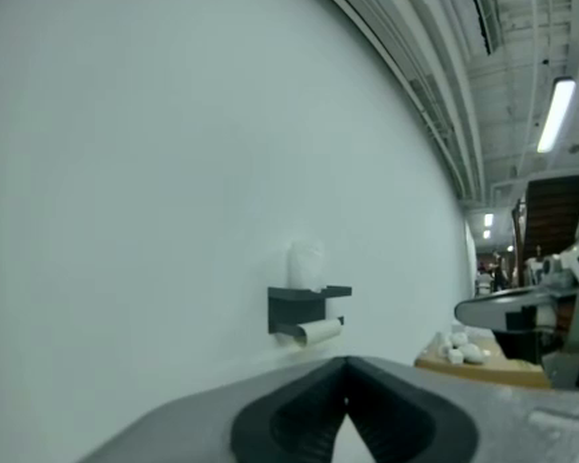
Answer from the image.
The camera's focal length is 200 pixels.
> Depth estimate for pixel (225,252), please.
The camera sees pixel (225,252) at a depth of 34.0 cm.
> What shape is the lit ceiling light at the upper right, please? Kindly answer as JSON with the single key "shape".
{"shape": "long, narrow rectangle"}
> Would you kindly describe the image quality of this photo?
The photo is rather soft and slightly blurry, with noticeable wide-angle distortion.
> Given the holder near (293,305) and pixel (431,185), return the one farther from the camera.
Seen from the camera, of the holder near (293,305) and pixel (431,185) the further one is pixel (431,185).
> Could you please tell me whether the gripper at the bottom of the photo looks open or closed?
Closed, or nearly so
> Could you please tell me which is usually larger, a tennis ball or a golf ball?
A tennis ball
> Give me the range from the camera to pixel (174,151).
Relative to the camera, pixel (174,151) sits at a depth of 31.1 cm.
